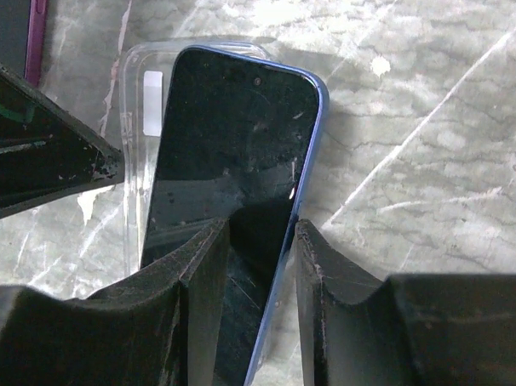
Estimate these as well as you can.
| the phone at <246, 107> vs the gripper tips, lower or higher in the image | higher |
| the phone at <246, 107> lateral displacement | left 0.6 cm |
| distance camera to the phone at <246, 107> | 14.4 cm |
